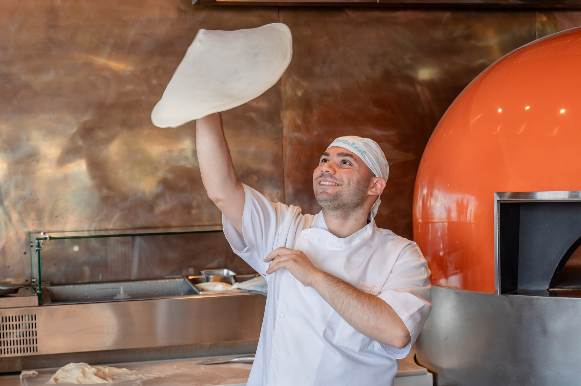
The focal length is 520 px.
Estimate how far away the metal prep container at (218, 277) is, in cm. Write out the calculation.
Opposite edges: (200, 272), (235, 275)
Real span ≈ 18.6 cm
Span in pixels = √((235 − 200)² + (275 − 272)²) = 35 px
Distance from the camera = focal length × real span / span in pixels = 520 × 18.6 / 35 = 276.3 cm
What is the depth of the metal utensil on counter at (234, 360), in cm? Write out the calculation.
Opposite edges: (196, 363), (253, 361)
Real span ≈ 26.9 cm
Span in pixels = √((253 − 196)² + (363 − 361)²) = 57 px
Distance from the camera = focal length × real span / span in pixels = 520 × 26.9 / 57 = 245.4 cm
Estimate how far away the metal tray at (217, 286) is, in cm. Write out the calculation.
Opposite edges: (184, 278), (242, 291)
Real span ≈ 30.9 cm
Span in pixels = √((242 − 184)² + (291 − 278)²) = 59 px
Distance from the camera = focal length × real span / span in pixels = 520 × 30.9 / 59 = 272.3 cm
